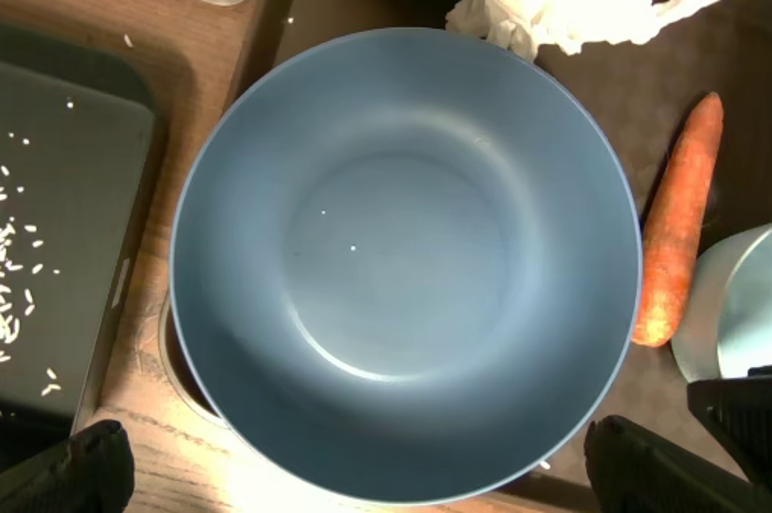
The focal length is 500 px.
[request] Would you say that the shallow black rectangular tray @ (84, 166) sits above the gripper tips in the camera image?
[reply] Yes.
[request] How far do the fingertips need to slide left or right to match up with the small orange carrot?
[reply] 15.8cm to the right.
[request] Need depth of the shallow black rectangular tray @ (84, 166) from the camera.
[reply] 23.8cm.
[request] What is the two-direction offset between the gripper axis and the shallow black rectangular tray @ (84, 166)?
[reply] 13.2cm to the left and 1.3cm up.
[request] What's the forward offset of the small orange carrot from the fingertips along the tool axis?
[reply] 15.7cm.
